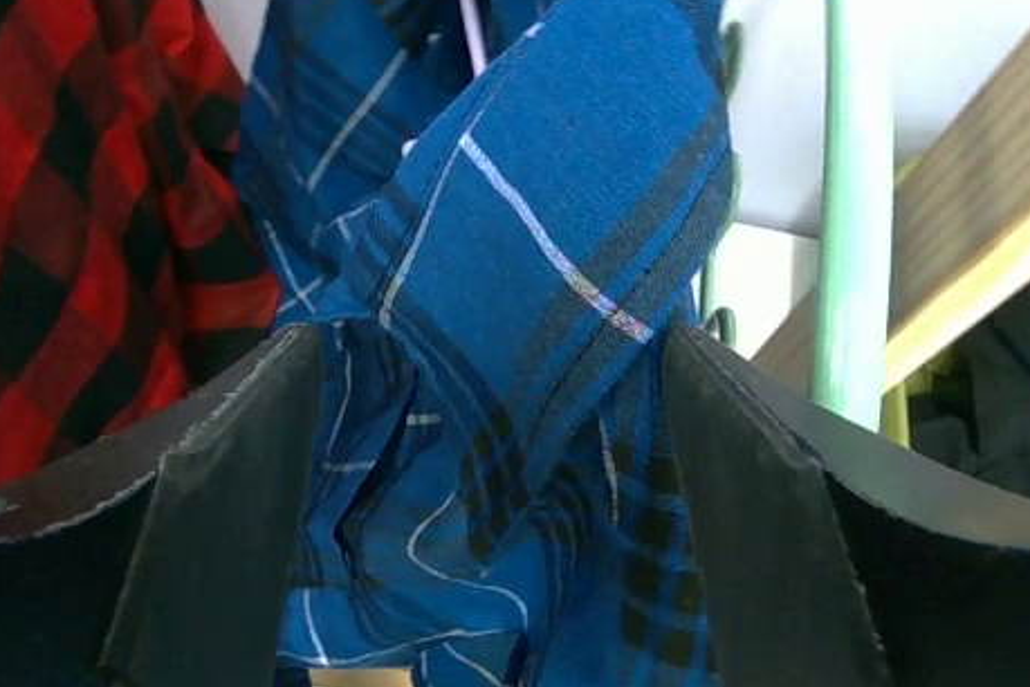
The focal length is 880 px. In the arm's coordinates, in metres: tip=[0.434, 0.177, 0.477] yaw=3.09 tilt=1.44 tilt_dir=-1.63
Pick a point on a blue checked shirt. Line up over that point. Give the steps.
Blue checked shirt: at (515, 223)
Going straight down, the gripper lands at: (490, 344)
Gap right in the image ≈ 0.002 m
Gap up in the image ≈ 0.010 m
Image right, in the arm's axes = (cos(yaw), sin(yaw)) = (cos(3.09), sin(3.09)) = (-0.999, 0.052)
Image up, in the arm's axes = (-sin(yaw), cos(yaw)) = (-0.052, -0.999)
Move = gap right × image right + gap up × image up = 0.002 × (-0.999, 0.052) + 0.010 × (-0.052, -0.999) = (-0.003, -0.010) m
New position = tip + move = (0.434, 0.177) + (-0.003, -0.010) = (0.431, 0.167) m
Distance to move = √((-0.003)² + (-0.010)²) = 0.010 m
Lined up before the move (within 0.02 m)? 0.010 < 0.02, so yes
